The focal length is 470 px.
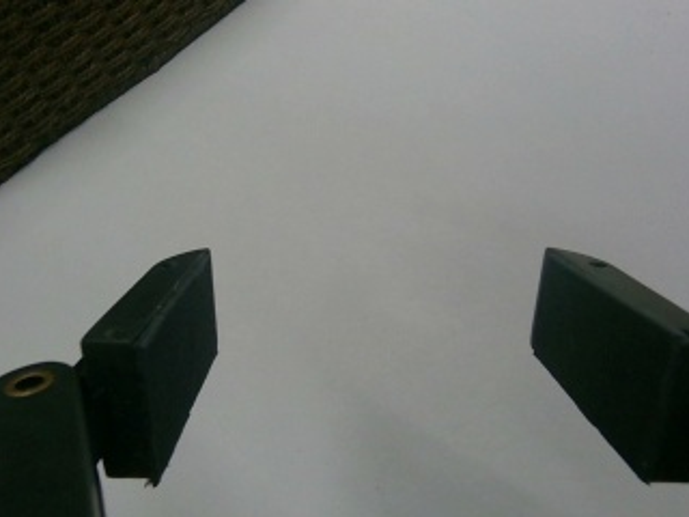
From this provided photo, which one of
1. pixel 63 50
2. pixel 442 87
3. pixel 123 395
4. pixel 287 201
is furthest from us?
pixel 63 50

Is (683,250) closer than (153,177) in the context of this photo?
Yes

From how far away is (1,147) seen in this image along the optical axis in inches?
12.90

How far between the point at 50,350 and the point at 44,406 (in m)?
0.21

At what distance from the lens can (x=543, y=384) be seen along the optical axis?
0.573ft

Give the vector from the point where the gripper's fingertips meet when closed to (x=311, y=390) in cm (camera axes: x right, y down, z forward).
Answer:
(-1.9, 4.8, 8.0)

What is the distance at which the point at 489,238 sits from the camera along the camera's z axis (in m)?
0.22

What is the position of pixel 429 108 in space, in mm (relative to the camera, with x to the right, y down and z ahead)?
(51, -90, 281)

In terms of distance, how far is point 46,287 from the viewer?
0.867ft

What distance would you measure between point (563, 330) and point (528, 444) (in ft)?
0.28

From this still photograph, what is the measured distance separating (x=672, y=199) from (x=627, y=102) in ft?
0.23

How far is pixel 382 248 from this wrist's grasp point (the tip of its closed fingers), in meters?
0.12

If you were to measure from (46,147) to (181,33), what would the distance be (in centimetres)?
14.6

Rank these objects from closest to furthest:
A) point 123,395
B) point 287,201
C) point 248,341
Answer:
point 123,395, point 248,341, point 287,201

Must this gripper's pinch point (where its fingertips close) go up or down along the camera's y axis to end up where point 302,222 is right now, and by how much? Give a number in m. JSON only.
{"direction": "up", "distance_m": 0.025}

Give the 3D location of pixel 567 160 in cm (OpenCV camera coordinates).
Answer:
(11.0, -4.9, 23.4)

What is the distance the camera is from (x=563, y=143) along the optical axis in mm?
242

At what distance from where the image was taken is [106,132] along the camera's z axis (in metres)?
0.35

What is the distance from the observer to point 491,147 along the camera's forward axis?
25.1 centimetres

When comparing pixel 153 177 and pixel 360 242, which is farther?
pixel 153 177

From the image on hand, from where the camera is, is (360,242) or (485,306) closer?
(485,306)

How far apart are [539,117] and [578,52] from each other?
6.2cm

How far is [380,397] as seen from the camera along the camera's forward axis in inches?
7.27

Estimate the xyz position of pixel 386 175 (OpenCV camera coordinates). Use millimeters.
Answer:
(23, -45, 256)

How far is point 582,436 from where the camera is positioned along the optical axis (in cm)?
16.2

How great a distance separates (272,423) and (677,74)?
0.894 ft

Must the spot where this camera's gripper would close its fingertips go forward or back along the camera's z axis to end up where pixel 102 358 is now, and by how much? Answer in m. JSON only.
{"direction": "back", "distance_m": 0.044}
